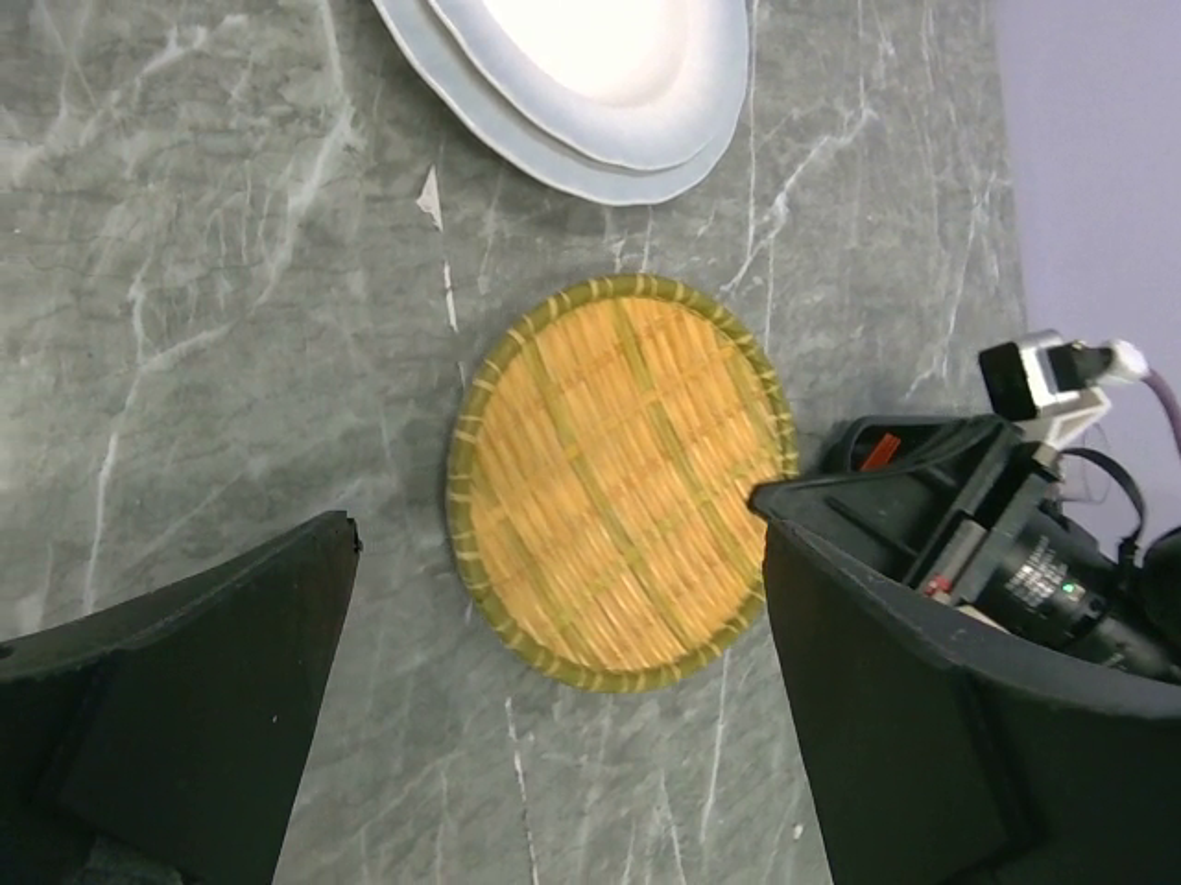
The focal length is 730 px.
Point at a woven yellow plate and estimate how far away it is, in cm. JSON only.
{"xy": [624, 419], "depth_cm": 32.5}
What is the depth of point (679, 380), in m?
0.34
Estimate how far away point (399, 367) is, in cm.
27.3
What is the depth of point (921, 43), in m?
0.56
